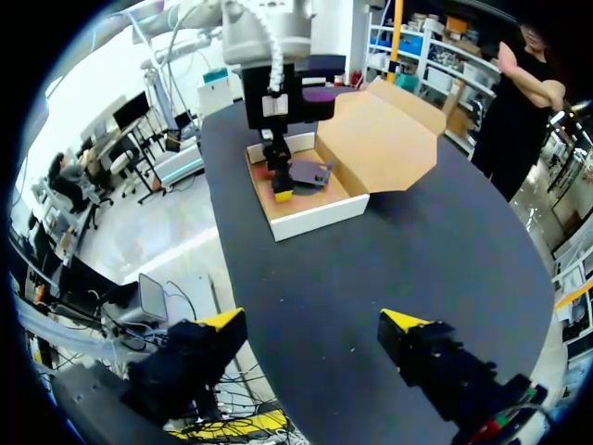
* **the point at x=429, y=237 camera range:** 10.8 inches
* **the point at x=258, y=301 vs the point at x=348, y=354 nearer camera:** the point at x=348, y=354
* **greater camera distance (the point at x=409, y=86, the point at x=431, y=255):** the point at x=409, y=86
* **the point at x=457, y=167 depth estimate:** 15.4 inches
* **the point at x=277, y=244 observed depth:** 10.6 inches
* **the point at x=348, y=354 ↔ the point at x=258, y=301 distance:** 5.0 inches
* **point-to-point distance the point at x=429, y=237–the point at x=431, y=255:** 1.3 inches
